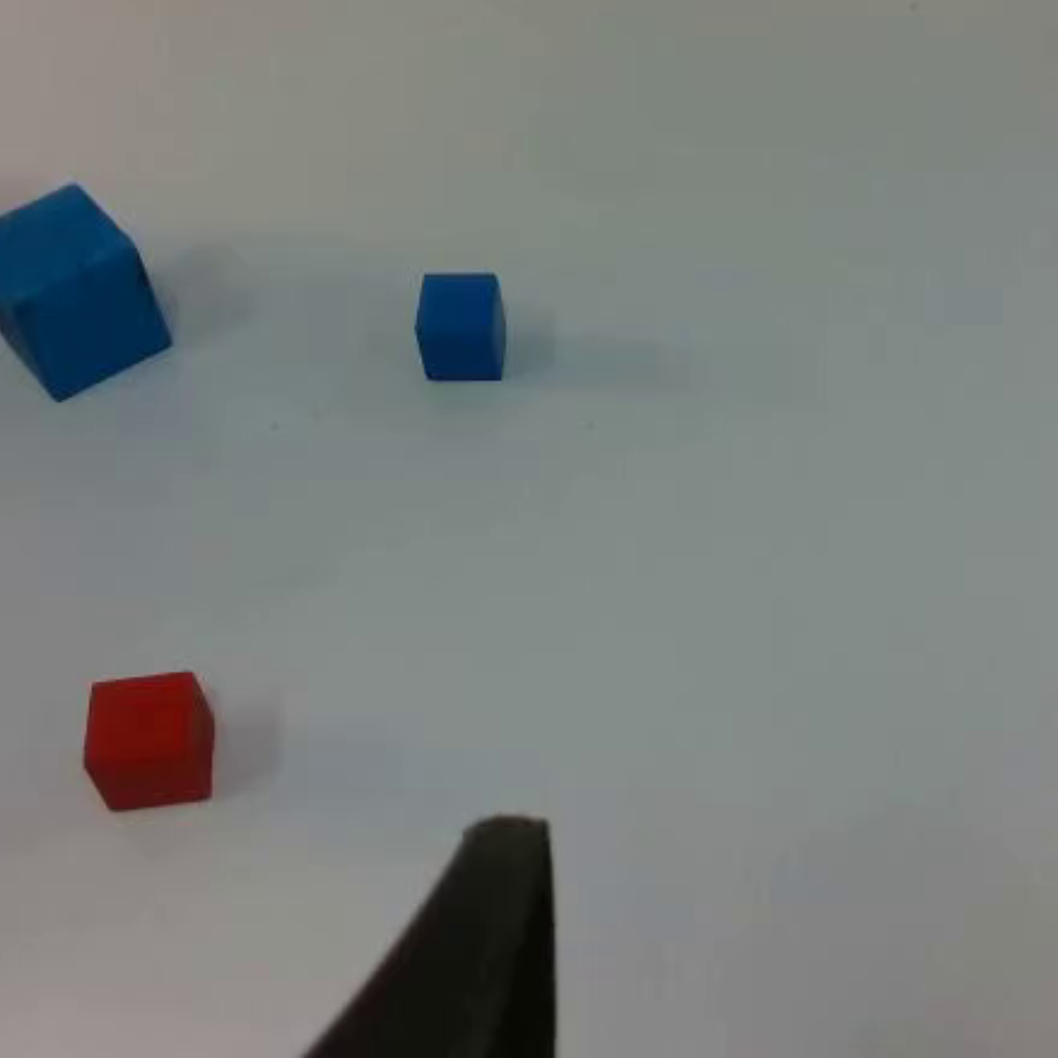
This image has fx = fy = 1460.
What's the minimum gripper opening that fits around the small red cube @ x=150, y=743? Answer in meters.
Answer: ~0.039 meters
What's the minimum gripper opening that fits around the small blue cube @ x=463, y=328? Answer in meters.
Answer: ~0.033 meters
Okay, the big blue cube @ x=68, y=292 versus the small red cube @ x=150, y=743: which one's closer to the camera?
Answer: the small red cube
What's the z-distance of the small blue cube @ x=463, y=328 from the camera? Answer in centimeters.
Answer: ~53.3 centimeters
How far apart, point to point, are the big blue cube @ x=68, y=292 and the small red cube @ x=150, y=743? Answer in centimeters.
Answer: ~18.8 centimeters
